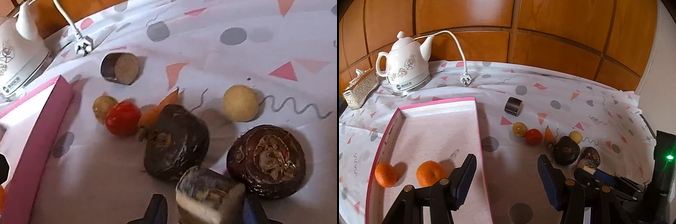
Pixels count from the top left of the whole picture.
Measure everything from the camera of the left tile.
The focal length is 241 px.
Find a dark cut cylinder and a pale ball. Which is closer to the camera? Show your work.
Dark cut cylinder: pixel (120, 68), depth ≈ 22.8 cm
Pale ball: pixel (241, 103), depth ≈ 16.1 cm
Depths: 16.1 < 22.8
Closer to the camera: pale ball
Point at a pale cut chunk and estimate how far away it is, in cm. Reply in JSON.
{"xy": [208, 203], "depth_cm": 10.5}
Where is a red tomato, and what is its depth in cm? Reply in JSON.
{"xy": [123, 119], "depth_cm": 18.2}
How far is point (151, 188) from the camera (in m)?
0.154
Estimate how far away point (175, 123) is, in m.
0.145
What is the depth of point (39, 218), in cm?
15.7
